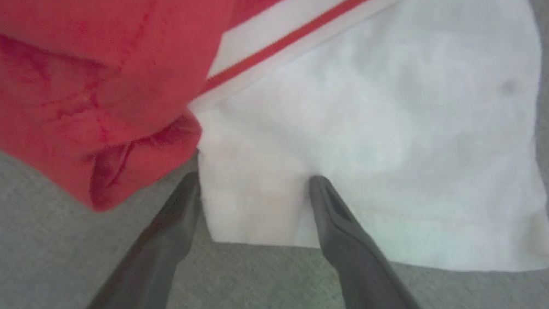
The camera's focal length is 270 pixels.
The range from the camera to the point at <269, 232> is 9.5 cm.
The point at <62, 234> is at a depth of 7.8 cm.
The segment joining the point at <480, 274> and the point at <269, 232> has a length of 7.9 cm.
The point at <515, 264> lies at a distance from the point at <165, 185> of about 13.0 cm.
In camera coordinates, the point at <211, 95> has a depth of 9.7 cm.
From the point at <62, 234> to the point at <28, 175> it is 2.3 cm.
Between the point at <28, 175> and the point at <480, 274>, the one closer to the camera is the point at <28, 175>.
